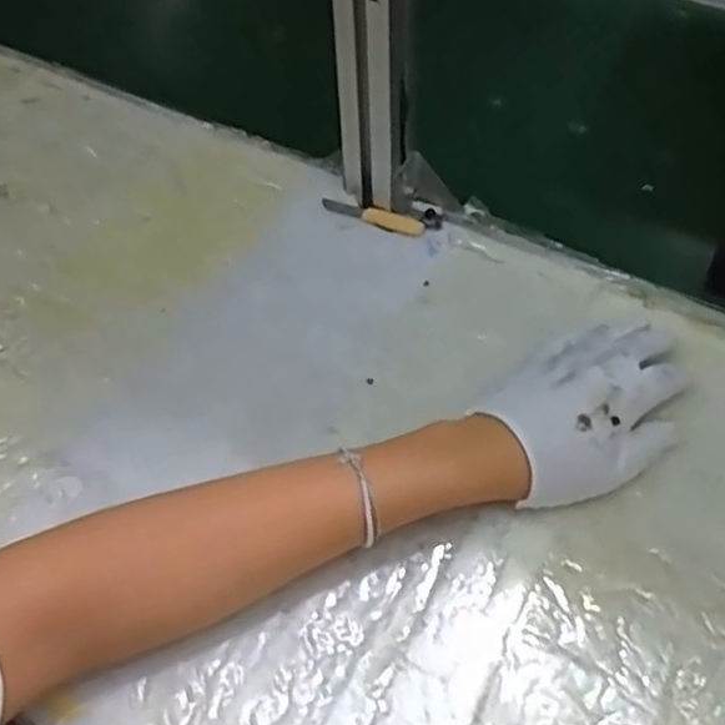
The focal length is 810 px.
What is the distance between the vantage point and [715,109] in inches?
33.21

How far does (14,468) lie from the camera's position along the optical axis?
0.493m

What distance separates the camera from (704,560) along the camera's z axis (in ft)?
1.461

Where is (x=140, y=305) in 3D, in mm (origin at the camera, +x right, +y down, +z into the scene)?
(-156, -41, 583)

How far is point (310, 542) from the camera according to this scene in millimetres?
431

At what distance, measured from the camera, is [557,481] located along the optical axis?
451 mm

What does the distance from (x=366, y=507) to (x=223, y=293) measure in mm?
221

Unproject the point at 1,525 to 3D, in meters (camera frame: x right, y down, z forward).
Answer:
(-0.205, 0.092, 0.485)

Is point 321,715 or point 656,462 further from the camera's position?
point 656,462

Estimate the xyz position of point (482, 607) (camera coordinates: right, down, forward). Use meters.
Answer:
(0.064, 0.130, 0.439)

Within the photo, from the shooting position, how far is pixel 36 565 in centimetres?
39.6

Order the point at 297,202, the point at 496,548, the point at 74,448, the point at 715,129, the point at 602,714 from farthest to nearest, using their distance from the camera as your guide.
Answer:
the point at 715,129
the point at 297,202
the point at 74,448
the point at 496,548
the point at 602,714

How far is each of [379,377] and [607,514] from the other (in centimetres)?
16.5

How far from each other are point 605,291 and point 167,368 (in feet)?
0.991

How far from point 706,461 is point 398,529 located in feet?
0.620

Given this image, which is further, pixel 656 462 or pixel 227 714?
pixel 656 462

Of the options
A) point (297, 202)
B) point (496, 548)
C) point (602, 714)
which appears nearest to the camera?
point (602, 714)

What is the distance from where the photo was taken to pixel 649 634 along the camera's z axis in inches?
16.78

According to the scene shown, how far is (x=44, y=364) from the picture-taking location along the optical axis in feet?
1.802

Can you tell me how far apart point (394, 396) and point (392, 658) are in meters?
0.162

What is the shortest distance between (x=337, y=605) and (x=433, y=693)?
0.218 feet

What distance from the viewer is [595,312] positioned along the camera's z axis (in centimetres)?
53.9

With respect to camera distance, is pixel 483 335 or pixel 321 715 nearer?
pixel 321 715
